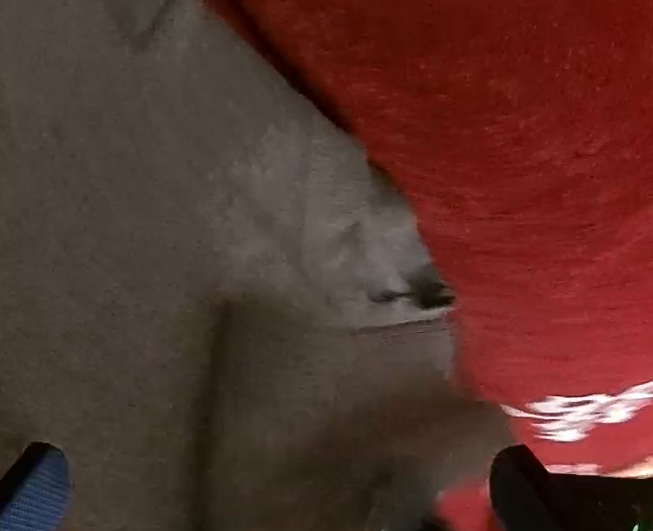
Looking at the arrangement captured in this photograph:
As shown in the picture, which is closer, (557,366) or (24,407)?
(24,407)

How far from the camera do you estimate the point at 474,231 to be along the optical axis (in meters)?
0.278

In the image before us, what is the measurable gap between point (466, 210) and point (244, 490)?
0.178 metres

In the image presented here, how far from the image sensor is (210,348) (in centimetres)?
21.5

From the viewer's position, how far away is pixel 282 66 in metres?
0.222

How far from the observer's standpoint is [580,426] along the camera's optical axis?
48.3cm

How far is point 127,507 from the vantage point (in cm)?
17.0

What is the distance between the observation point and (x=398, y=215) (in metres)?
0.283

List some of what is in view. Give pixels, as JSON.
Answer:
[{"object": "red cloth", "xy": [601, 25]}, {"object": "grey garment", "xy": [9, 248]}]

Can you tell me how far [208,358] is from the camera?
0.699 feet

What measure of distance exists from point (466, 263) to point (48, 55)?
0.829ft

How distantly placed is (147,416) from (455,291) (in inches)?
8.90

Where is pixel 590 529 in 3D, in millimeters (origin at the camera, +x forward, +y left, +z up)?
(77, -52, -48)

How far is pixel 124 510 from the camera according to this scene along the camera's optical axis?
0.169 m

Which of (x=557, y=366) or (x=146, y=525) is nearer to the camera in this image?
(x=146, y=525)

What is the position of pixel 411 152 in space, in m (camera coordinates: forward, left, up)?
(0.244, -0.042, 0.055)

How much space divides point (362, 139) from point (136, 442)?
17.5 centimetres

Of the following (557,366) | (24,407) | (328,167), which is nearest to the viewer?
(24,407)
